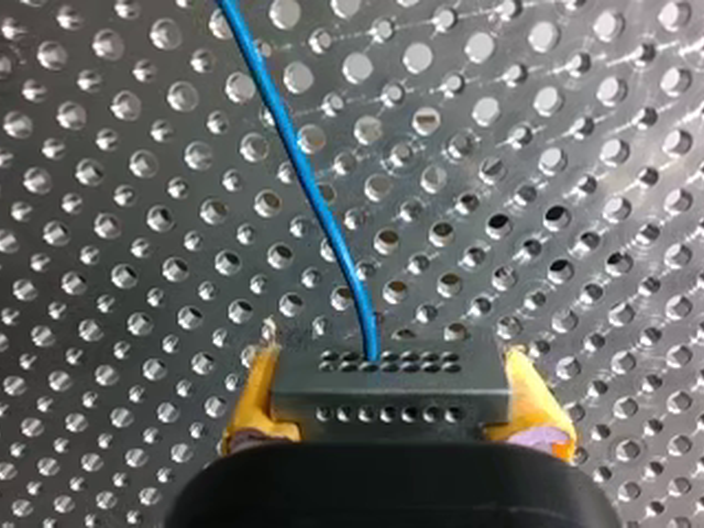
1. What is the distance between the camera and the spot at 16,487? Answer in a sentence.
The picture puts the spot at 16,487 at a depth of 29.4 centimeters.
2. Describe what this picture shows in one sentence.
A grey block with rows of small holes sits between two yellow-orange gripper fingers, with a blue cable running up from it over a shiny metal surface full of holes.
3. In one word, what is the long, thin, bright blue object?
Cable
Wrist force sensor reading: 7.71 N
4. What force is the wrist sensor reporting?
7.71 N
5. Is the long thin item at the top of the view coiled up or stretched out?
It is stretched out with a slight curve.
6. What's the distance from my viewpoint to the connector at 390,381? Answer in a sentence.
The depth of the connector at 390,381 is 12.2 centimeters.
7. If you stretched a string from the spot at 606,397 straight to the connector at 390,381, how long would it be? Answer in a sentence.
The actual distance between the spot at 606,397 and the connector at 390,381 is close to 16.2 centimeters.
8. I want to know how far the spot at 606,397 is from the camera. Answer in a sentence.
The camera sees the spot at 606,397 at a depth of 25.2 centimeters.
